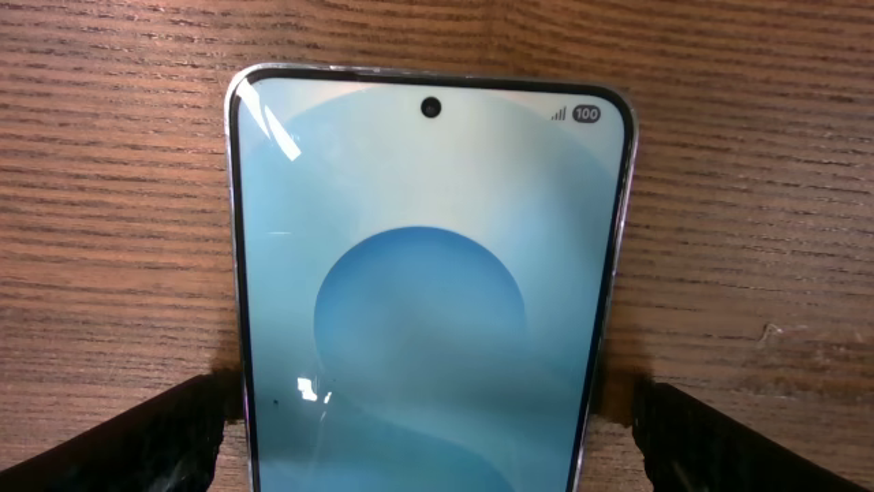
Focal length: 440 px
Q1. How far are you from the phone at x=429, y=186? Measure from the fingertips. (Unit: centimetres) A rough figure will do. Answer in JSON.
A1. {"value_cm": 5}

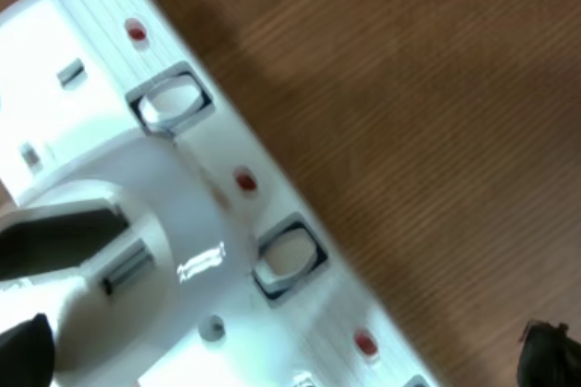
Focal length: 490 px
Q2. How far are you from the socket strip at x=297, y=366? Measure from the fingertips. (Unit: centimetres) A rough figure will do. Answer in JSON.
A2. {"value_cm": 4}

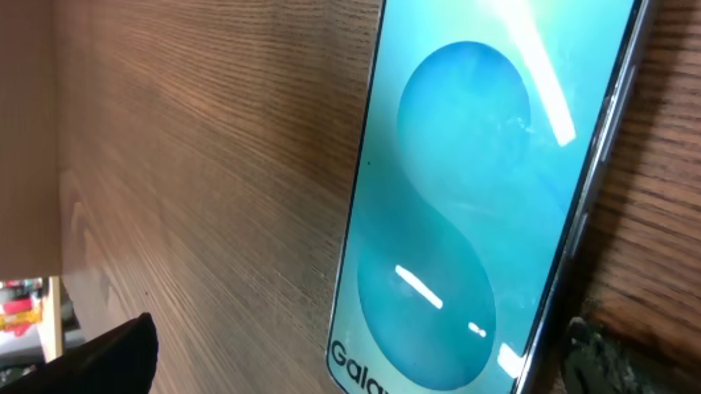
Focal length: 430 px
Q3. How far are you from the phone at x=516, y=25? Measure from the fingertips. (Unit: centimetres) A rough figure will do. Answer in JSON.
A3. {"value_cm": 8}

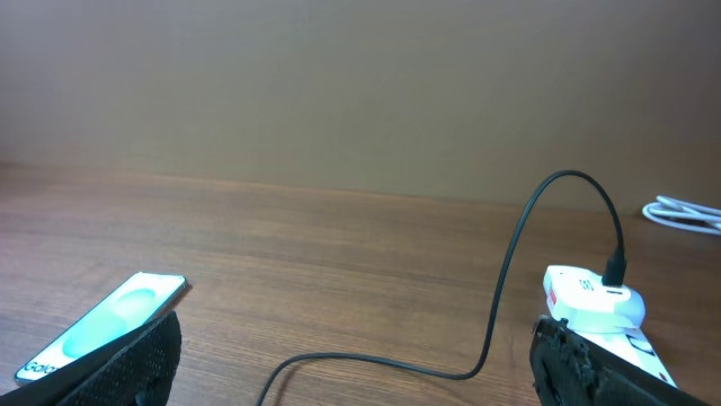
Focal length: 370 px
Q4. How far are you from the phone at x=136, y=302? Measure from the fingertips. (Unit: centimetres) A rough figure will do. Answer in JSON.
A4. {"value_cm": 36}

